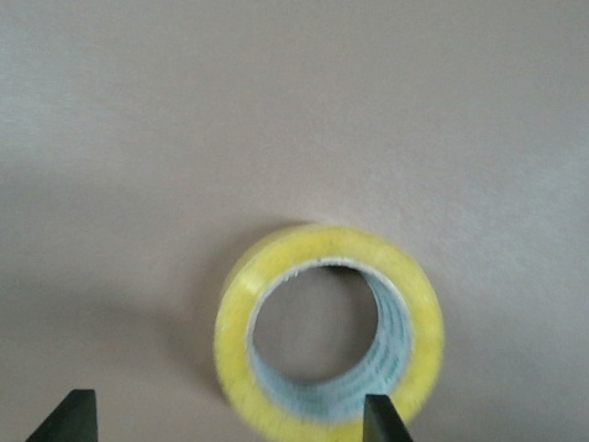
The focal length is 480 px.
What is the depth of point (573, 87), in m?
0.270
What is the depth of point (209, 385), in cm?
26.8
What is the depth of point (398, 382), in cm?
22.3
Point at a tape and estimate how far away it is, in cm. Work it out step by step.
Pixel: (308, 417)
Edges: (215, 332), (442, 350)
Apparent size = sqrt((442 - 215)^2 + (350 - 332)^2) = 228 px
Real size: about 10.5 cm
Distance = focal length * real size / apparent size = 480 * 10.5 / 228 = 22.1 cm
